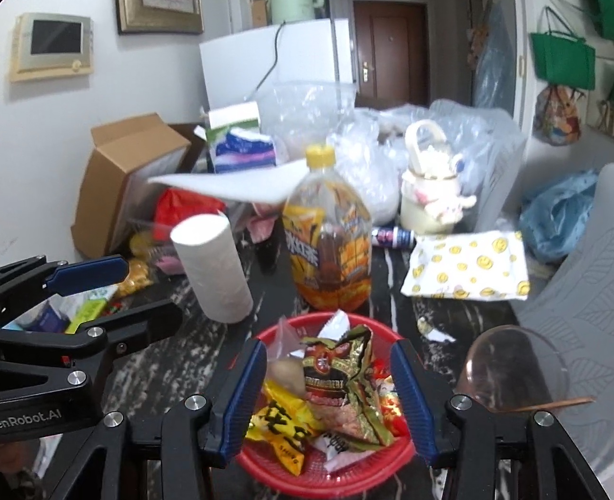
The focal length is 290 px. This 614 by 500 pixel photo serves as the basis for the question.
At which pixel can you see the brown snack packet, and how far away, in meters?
(339, 381), 0.182 meters

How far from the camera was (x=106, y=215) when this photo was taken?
0.428 m

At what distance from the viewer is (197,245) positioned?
0.302 meters

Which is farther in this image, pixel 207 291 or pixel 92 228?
pixel 92 228

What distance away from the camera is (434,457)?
59mm

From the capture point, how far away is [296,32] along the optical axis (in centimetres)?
75.1

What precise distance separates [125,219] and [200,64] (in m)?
0.834

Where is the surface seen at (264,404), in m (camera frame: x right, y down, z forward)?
(-0.040, 0.138, 0.238)

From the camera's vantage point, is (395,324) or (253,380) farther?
(395,324)

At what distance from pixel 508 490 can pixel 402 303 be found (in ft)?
0.874

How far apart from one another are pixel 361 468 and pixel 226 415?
174 millimetres

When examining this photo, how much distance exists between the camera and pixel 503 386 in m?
0.182

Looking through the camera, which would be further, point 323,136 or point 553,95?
point 553,95

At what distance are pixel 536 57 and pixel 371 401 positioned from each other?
1930 millimetres

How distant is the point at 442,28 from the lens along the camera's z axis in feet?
7.657

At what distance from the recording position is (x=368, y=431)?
0.172m

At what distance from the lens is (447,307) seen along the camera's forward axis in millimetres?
346

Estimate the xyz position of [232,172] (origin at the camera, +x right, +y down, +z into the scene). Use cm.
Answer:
(-15.3, -15.9, 57.5)
